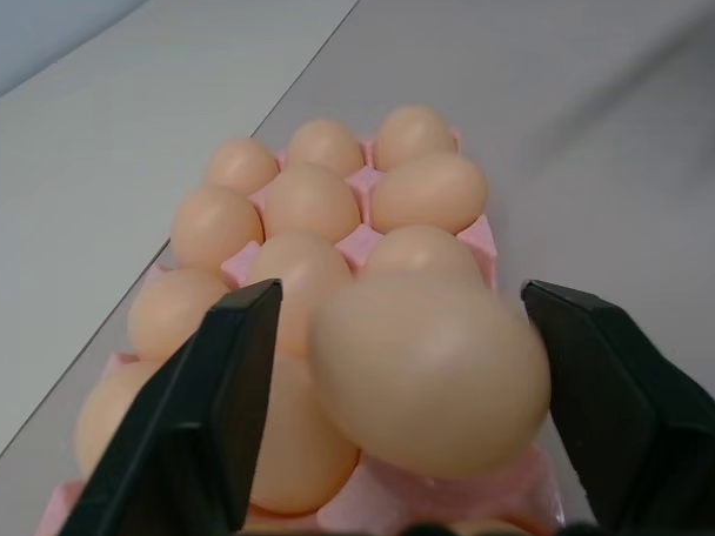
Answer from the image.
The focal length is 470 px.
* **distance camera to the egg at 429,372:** 75 mm.
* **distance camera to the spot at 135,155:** 353 mm.
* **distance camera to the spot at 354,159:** 218 mm.
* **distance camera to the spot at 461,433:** 75 mm.
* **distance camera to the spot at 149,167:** 333 mm.
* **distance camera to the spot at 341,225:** 182 mm.
